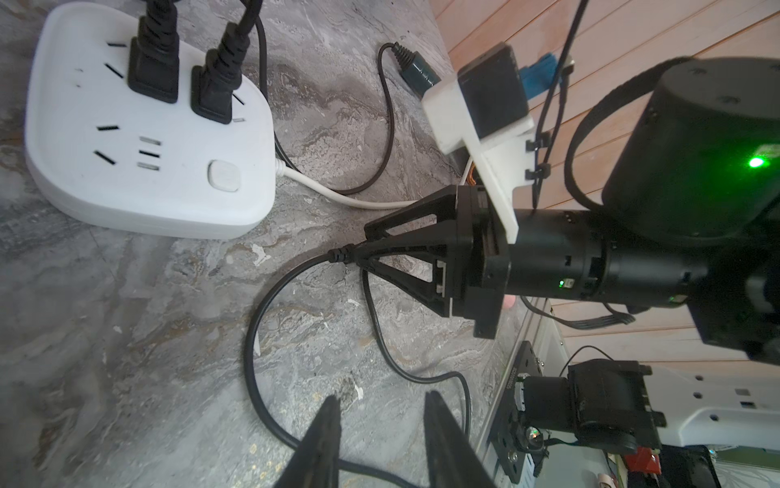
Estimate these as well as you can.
> how far forward must the claw go to be level with the white square power strip seen at (139, 166)
Roughly is fine. Say it as you would aloud.
six centimetres
> tool tip to the black plug seen at (152, 72), in tool frame
Roughly is fine. Say it as you would aloud.
left by eleven centimetres, up by ten centimetres, forward by eight centimetres
> Is the white square power strip seen at (139, 166) sitting left or right of the fingertips?
left
> Determine the vertical component, in the gripper camera image, of the white square power strip seen at (139, 166)'s offset from the gripper's pointing line. Roughly is fine. Say it as you would aloud.
up by six centimetres
